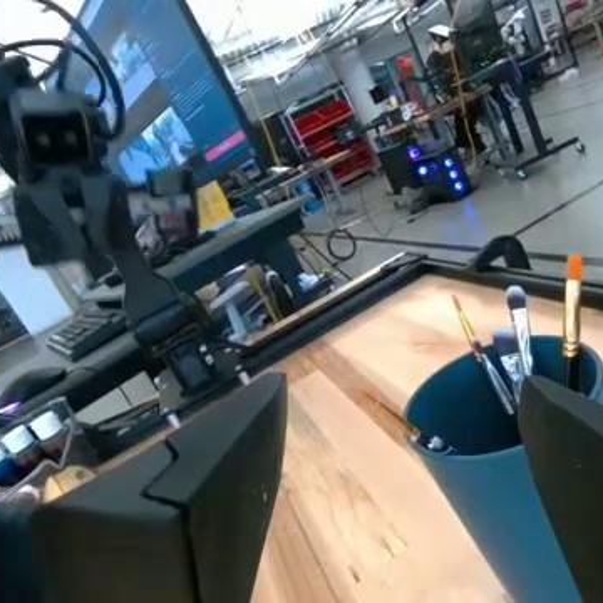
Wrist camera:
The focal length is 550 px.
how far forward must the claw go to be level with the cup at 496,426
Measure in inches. 5.4 inches
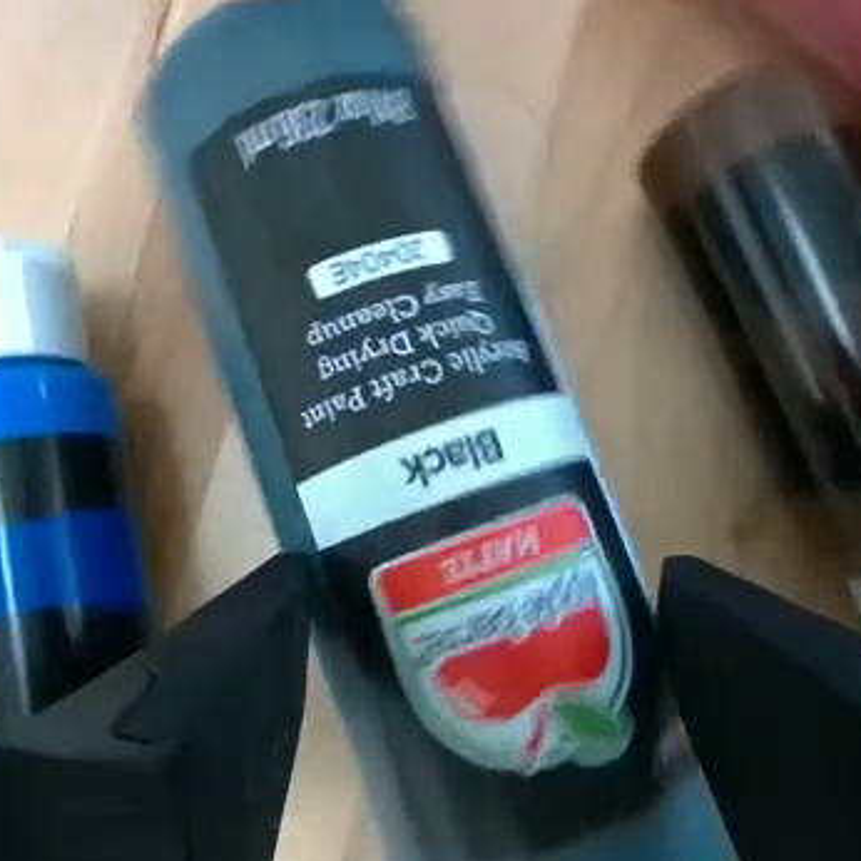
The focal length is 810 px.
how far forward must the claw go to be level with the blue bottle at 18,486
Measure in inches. 0.6 inches
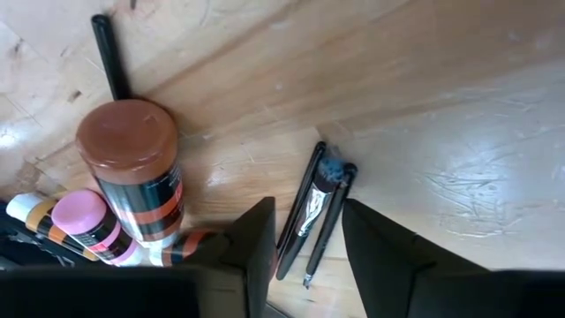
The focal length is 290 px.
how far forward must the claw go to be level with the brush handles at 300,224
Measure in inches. 0.6 inches
